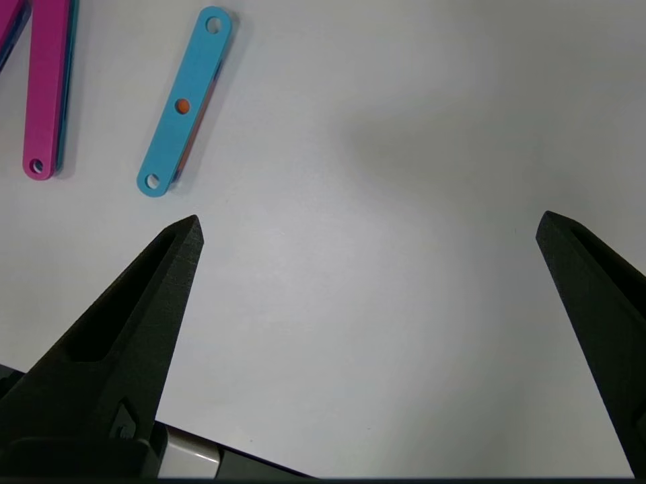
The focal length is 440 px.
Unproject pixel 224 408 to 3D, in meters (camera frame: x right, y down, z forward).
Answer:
(-0.071, 0.121, 0.318)

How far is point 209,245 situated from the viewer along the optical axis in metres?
0.295

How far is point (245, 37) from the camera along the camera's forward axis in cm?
26.7

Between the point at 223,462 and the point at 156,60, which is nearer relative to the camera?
the point at 156,60

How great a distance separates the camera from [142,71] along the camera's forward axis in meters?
0.279

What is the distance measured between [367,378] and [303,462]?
8.4 centimetres

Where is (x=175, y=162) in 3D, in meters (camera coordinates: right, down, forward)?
(-0.091, -0.049, 0.274)

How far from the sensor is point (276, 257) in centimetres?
29.2

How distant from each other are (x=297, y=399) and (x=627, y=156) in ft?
0.867

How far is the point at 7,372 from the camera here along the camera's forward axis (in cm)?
42.9

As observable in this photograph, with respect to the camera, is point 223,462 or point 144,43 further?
point 223,462

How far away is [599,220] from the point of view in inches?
10.38

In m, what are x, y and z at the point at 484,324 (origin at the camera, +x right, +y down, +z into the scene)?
(0.106, 0.054, 0.284)

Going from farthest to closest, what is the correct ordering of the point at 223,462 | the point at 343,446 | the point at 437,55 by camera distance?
the point at 223,462 → the point at 343,446 → the point at 437,55

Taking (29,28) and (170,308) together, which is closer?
(170,308)

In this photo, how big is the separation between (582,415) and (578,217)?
0.137 meters

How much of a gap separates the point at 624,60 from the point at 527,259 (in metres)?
0.127

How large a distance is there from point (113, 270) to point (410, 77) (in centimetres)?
23.5

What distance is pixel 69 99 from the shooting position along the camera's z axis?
28.8cm

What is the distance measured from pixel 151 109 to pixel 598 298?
27.2 cm

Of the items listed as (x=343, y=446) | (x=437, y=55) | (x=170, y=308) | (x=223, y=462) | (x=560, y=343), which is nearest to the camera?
(x=170, y=308)

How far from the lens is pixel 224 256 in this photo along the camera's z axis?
296 mm

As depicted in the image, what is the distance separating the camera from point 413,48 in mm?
258
